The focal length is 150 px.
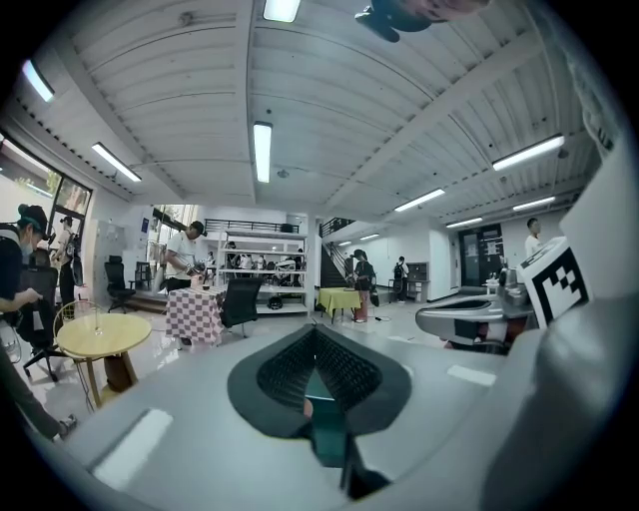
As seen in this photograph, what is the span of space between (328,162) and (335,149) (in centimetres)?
32.8

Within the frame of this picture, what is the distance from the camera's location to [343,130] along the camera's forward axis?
5.438 ft

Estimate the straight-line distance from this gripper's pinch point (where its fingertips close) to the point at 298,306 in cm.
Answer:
373.1

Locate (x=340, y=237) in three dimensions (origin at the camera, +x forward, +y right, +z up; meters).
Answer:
(6.228, 1.011, 0.709)

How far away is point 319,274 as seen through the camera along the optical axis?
603.7 cm

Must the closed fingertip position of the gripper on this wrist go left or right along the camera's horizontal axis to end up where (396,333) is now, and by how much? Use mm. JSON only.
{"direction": "right", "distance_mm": 1423}

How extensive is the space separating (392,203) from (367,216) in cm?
92.7

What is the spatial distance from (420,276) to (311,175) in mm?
4695

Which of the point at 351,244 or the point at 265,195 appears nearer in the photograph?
the point at 265,195

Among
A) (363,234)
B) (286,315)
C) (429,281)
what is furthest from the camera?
(363,234)

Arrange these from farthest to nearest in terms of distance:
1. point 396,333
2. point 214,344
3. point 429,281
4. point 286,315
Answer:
point 429,281 → point 286,315 → point 396,333 → point 214,344

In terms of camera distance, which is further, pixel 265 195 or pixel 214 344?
pixel 265 195

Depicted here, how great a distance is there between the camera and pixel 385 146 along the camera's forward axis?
1.825 meters

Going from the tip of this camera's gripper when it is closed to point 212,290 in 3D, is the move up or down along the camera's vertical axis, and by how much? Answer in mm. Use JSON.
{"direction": "down", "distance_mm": 430}

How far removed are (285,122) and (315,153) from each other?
0.716m

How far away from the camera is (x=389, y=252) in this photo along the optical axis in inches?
220.00

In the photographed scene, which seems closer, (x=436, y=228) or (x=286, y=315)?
(x=286, y=315)

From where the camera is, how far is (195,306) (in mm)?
1429

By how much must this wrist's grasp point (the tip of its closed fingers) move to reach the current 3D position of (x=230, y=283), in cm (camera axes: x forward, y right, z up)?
(143.8, -97.7, -28.3)

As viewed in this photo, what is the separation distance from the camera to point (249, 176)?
237.9cm

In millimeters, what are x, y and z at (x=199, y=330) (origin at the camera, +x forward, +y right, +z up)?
(1415, -1391, -914)

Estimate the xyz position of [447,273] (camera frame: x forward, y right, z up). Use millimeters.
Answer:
(4611, 4909, -751)

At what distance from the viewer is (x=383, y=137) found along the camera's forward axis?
169.8cm

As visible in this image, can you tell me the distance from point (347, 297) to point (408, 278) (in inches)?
131.94

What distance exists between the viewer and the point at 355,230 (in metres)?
5.762

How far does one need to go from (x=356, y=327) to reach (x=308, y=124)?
339.5 cm

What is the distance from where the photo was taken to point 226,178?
266.4cm
